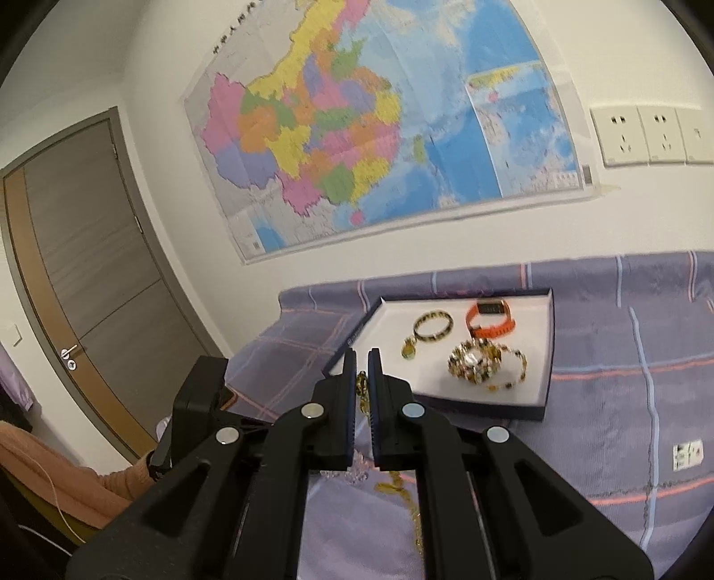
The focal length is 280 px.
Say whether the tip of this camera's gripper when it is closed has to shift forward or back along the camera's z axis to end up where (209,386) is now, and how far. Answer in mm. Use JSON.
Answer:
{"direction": "forward", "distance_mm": 47}

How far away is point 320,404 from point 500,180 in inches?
15.81

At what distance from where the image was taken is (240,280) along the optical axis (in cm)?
96.4

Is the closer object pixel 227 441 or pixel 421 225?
pixel 227 441

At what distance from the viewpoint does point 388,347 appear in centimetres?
41.4

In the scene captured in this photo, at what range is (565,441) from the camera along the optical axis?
0.553 ft

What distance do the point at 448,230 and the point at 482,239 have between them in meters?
0.061

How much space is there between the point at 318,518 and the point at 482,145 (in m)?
0.512

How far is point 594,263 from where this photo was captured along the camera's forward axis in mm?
304

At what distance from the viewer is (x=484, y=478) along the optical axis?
5.5cm

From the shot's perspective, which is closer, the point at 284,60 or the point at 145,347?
the point at 284,60

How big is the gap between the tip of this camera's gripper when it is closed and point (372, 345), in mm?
312

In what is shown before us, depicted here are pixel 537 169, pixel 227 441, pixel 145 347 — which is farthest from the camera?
pixel 145 347

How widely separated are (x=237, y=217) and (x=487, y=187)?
697 mm

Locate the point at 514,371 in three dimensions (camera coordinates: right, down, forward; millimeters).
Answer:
(180, 97, 271)

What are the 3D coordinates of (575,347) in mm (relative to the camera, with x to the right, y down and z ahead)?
(264, 73, 251)

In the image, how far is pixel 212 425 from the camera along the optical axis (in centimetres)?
16.8

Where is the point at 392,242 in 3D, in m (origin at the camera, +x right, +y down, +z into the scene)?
(0.063, -0.086, 0.522)

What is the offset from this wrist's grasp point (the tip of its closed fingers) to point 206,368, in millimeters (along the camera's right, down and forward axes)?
(-130, 32, 69)

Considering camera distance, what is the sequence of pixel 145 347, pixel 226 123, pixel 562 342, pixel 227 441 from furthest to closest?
pixel 145 347, pixel 226 123, pixel 562 342, pixel 227 441

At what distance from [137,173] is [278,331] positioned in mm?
1396

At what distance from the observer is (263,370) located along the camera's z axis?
0.495 metres

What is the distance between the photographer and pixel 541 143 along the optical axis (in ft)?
0.929

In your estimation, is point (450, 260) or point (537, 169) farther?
point (450, 260)

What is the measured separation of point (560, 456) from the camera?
0.160 meters

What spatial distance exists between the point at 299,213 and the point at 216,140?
0.382 metres

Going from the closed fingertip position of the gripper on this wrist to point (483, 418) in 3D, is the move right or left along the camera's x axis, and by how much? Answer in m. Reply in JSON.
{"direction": "right", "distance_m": 0.130}
